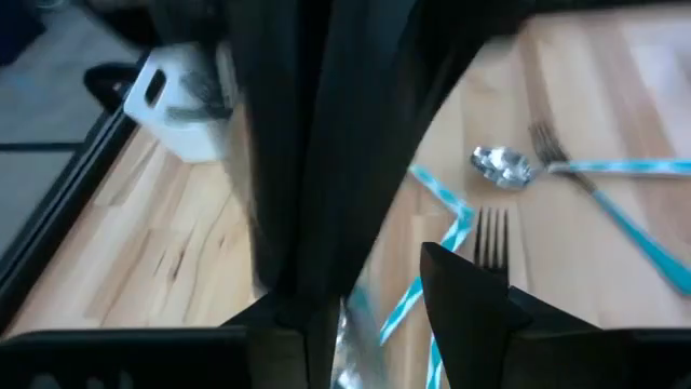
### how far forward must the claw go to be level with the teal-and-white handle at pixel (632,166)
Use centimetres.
19 cm

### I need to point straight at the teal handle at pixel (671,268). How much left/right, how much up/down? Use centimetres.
right: 22 cm and down: 8 cm

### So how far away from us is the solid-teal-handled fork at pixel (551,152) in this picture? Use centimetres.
31 cm

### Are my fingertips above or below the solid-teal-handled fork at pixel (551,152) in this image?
below

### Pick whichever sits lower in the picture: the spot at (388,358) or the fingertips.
the spot at (388,358)

